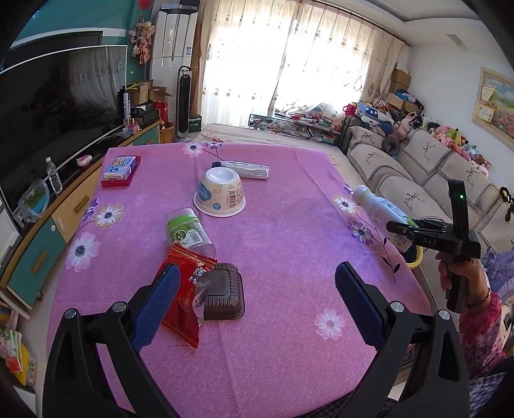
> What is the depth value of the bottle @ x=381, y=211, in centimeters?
29.3
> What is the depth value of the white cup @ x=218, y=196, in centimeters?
30.6
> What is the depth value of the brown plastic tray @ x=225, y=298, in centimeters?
19.1
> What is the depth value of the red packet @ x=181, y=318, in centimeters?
15.5
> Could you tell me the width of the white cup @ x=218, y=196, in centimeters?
7.7
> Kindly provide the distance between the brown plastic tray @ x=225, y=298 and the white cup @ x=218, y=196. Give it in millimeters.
164
